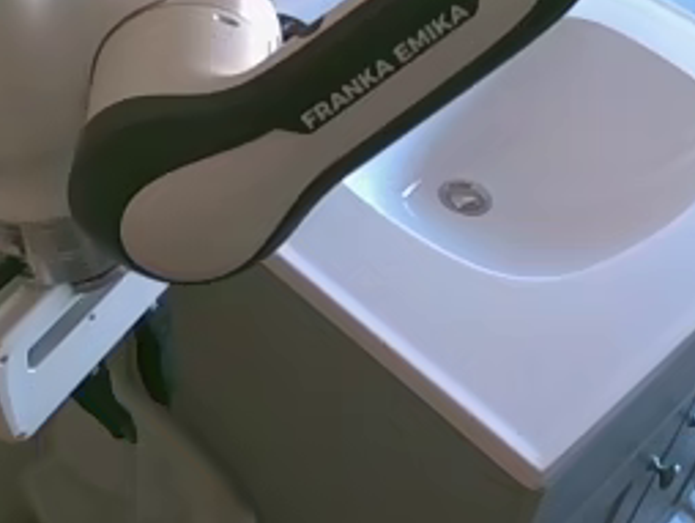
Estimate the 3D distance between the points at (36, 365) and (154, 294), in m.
0.10
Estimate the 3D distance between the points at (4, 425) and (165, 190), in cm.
22.3
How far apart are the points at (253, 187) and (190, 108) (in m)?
0.04
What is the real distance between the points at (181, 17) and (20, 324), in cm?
19.4
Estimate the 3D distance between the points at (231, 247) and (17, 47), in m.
0.14
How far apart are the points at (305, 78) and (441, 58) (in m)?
0.06
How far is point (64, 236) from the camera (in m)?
0.57
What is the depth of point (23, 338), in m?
0.59
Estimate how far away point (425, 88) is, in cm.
46.1
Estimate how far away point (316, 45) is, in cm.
44.7
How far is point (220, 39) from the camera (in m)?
0.50
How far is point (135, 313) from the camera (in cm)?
67.0
